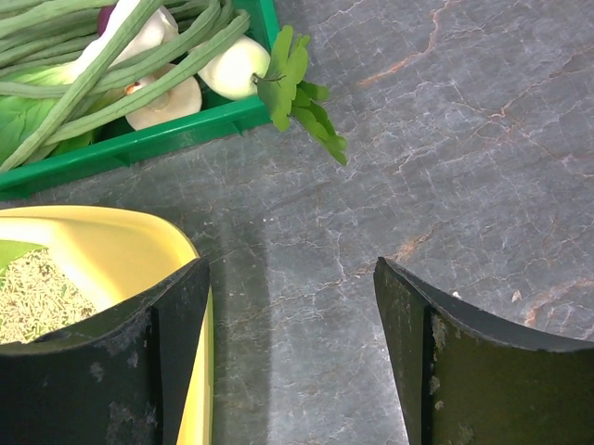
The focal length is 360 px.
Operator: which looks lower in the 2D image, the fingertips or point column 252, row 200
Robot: The fingertips are lower in the 2D image.
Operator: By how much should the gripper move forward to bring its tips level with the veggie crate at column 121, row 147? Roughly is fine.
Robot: Looks like 18 cm.
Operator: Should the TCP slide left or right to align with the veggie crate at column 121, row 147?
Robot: Easy: left.
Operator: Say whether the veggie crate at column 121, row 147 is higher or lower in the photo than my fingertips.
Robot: In the photo, the veggie crate at column 121, row 147 appears higher than the fingertips.
